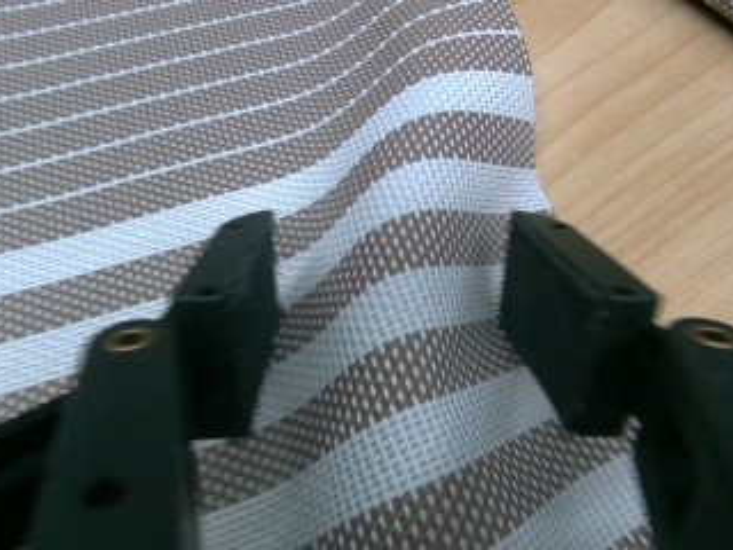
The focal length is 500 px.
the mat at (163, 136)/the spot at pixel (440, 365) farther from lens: The mat at (163, 136)
